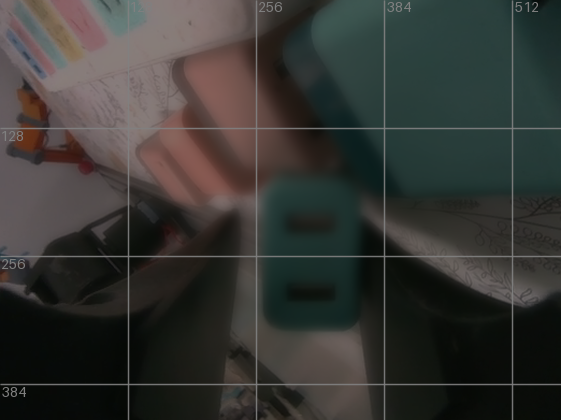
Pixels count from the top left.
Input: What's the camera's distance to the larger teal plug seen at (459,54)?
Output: 55 mm
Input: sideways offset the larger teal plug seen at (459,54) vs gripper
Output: 23 mm right
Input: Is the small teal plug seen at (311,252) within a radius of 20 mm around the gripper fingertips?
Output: No
